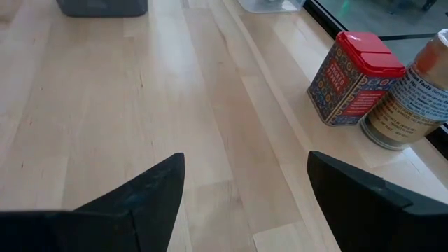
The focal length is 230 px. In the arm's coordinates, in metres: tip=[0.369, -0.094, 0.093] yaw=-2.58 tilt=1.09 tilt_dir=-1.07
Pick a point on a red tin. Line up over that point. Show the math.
Red tin: at (353, 77)
Going straight down, the gripper lands at: (223, 229)
Offset right in the image ≈ 0.116 m
Offset up in the image ≈ 0.120 m
Image right, in the arm's axes = (cos(yaw), sin(yaw)) = (cos(-2.58), sin(-2.58)) = (-0.846, -0.533)
Image up, in the arm's axes = (-sin(yaw), cos(yaw)) = (0.533, -0.846)
Move = offset right × image right + offset up × image up = 0.116 × (-0.846, -0.533) + 0.120 × (0.533, -0.846) = (-0.034, -0.163) m
Target = tip + move = (0.369, -0.094) + (-0.034, -0.163) = (0.335, -0.257) m
Length of the move = √((-0.034)² + (-0.163)²) = 0.167 m
Lined up before moving (within 0.02 m)? 0.167 ≥ 0.02, so no
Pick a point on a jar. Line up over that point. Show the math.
Jar: at (413, 98)
Going straight down, the gripper lands at: (223, 229)
Offset right in the image ≈ 0.163 m
Offset up in the image ≈ 0.095 m
Image right, in the arm's axes = (cos(yaw), sin(yaw)) = (cos(-2.58), sin(-2.58)) = (-0.846, -0.533)
Image up, in the arm's axes = (-sin(yaw), cos(yaw)) = (0.533, -0.846)
Move = offset right × image right + offset up × image up = 0.163 × (-0.846, -0.533) + 0.095 × (0.533, -0.846) = (-0.087, -0.167) m
Target = tip + move = (0.369, -0.094) + (-0.087, -0.167) = (0.282, -0.261) m
Length of the move = √((-0.087)² + (-0.167)²) = 0.188 m
Lined up before moving (within 0.02 m)? 0.188 ≥ 0.02, so no
